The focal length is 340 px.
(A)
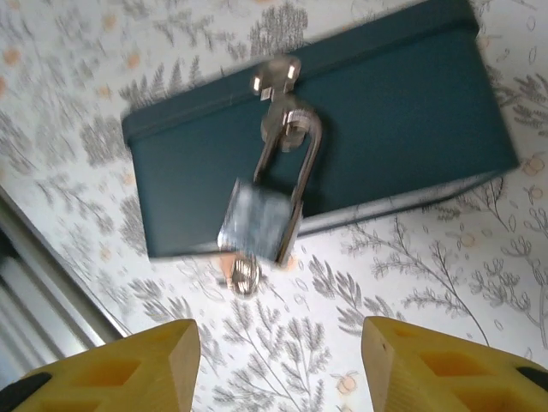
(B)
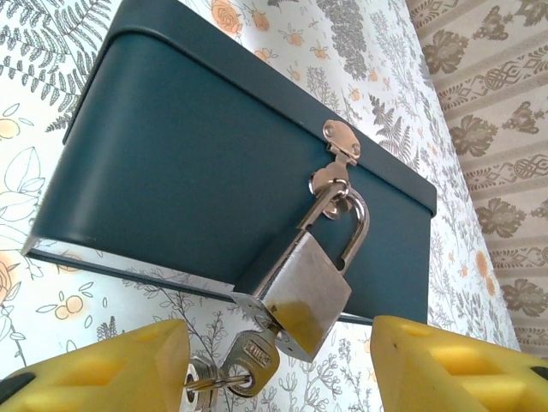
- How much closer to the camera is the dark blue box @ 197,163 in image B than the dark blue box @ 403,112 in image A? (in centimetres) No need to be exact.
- 4 cm
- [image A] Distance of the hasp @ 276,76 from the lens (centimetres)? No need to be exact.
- 15 cm
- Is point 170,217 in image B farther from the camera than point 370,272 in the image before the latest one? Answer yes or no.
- no
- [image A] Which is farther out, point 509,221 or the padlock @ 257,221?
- point 509,221
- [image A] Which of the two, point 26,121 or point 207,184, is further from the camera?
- point 26,121
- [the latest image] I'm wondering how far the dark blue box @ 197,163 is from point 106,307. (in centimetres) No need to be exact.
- 13 cm
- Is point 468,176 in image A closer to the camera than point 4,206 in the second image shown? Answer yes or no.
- yes
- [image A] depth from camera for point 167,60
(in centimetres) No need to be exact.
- 32 cm
